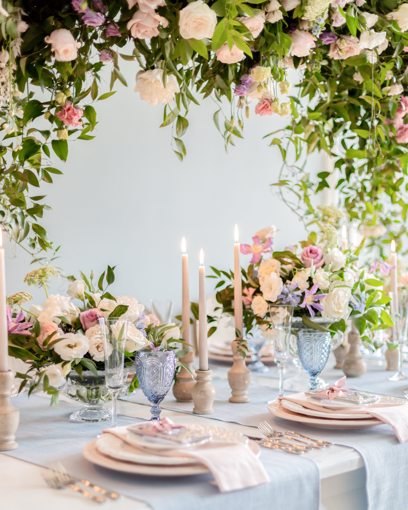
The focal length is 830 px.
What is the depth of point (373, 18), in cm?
213.7
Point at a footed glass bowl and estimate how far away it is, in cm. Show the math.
Location: (91, 394)
Edges: (62, 394), (129, 384)
Size in pixels = sqrt((129 - 62)^2 + (394 - 384)^2) = 68 px
True size: about 15.4 cm
Depth = focal length * true size / size in pixels = 830 * 15.4 / 68 = 188.0 cm
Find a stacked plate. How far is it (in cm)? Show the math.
Location: (156, 453)
Edges: (85, 457), (258, 447)
Size in pixels = sqrt((258 - 85)^2 + (457 - 447)^2) = 173 px
True size: about 30.9 cm
Depth = focal length * true size / size in pixels = 830 * 30.9 / 173 = 148.2 cm
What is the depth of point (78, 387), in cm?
186.4
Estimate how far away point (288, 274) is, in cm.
231.2
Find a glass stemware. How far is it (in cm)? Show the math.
Location: (114, 356)
Edges: (113, 317), (114, 426)
Size in pixels = sqrt((114 - 113)^2 + (426 - 317)^2) = 109 px
True size: about 22.5 cm
Depth = focal length * true size / size in pixels = 830 * 22.5 / 109 = 171.3 cm
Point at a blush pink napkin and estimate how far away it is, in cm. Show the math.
Location: (217, 460)
Edges: (105, 430), (269, 477)
Size in pixels = sqrt((269 - 105)^2 + (477 - 430)^2) = 171 px
True size: about 29.8 cm
Depth = focal length * true size / size in pixels = 830 * 29.8 / 171 = 144.6 cm
